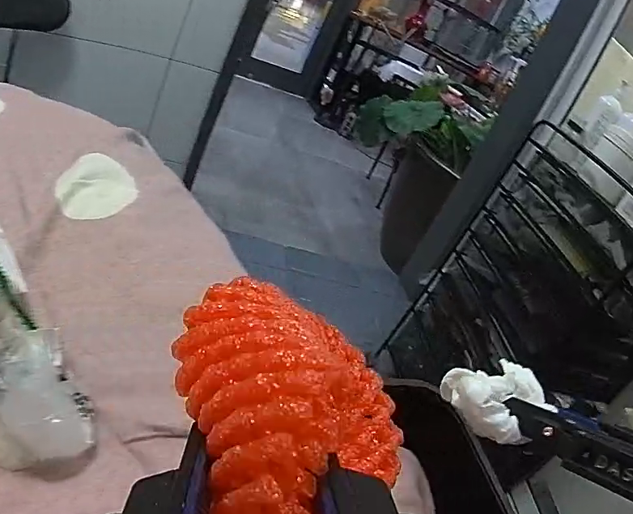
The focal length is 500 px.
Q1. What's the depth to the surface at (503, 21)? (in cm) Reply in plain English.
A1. The camera is separated from the surface at (503, 21) by 427.7 cm.

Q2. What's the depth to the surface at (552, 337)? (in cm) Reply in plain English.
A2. The camera is separated from the surface at (552, 337) by 93.3 cm.

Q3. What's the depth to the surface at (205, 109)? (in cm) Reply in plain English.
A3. The camera is separated from the surface at (205, 109) by 132.5 cm.

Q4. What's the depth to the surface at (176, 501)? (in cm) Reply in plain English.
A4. The camera is separated from the surface at (176, 501) by 8.1 cm.

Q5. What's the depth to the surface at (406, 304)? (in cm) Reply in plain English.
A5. The camera is separated from the surface at (406, 304) by 190.9 cm.

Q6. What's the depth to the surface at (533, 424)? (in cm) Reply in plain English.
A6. The camera is separated from the surface at (533, 424) by 24.1 cm.

